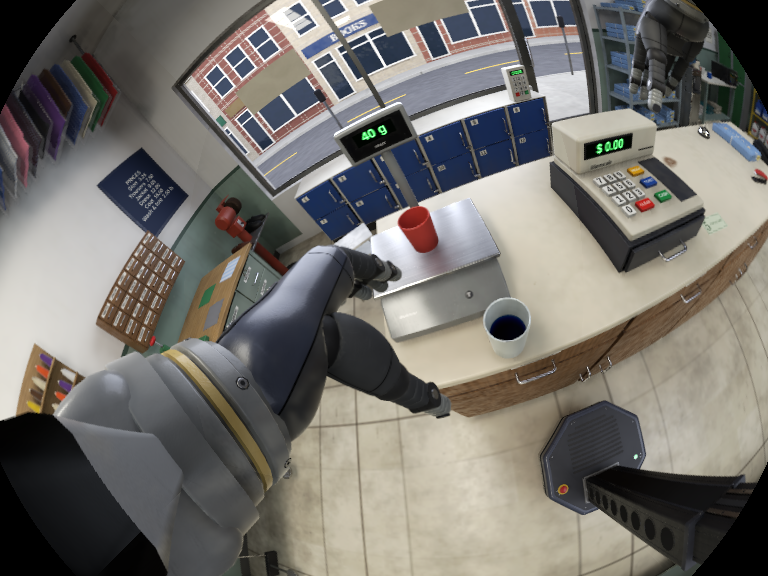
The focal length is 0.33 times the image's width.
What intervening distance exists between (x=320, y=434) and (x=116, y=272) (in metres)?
1.985

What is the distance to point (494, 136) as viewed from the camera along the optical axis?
1.722m

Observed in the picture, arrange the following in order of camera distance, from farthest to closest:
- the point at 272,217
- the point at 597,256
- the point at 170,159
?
the point at 272,217
the point at 170,159
the point at 597,256

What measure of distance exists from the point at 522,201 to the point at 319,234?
103.89 inches

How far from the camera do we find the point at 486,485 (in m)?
0.960

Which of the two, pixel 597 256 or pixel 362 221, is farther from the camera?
pixel 362 221

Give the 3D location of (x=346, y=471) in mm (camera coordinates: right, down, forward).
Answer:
(-240, 1175, 1321)

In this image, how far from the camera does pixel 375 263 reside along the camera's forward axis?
6.98 inches

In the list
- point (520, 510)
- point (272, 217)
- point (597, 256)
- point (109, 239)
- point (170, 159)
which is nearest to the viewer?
point (597, 256)

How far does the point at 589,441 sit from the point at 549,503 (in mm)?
433

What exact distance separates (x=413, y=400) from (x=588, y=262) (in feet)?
2.071

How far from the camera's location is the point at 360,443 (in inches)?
55.20

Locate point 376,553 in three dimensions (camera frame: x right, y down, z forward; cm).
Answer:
(-4.4, 157.1, 91.1)

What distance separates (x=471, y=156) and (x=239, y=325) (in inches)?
93.00

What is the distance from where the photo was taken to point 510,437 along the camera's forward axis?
1.056 metres

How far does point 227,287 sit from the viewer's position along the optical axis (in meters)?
1.496

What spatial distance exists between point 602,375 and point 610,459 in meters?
0.510

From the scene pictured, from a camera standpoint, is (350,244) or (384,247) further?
(350,244)

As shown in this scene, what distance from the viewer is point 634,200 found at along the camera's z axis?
0.370 metres

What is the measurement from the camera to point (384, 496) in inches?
44.80

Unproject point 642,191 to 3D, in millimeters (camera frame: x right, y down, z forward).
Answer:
(637, -238, 358)

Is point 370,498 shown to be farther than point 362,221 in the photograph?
No

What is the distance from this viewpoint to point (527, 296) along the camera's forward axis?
538 mm
